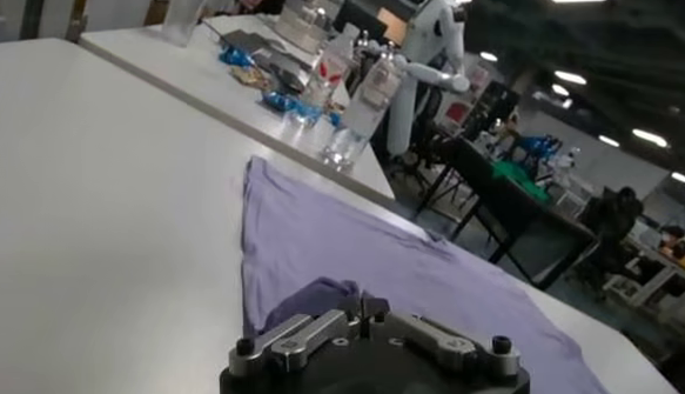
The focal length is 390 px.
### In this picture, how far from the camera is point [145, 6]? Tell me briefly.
The camera is 2.61 metres from point [145, 6].

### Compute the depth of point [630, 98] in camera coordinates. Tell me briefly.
The depth is 6.48 metres.

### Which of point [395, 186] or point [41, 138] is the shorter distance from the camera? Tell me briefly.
Point [41, 138].

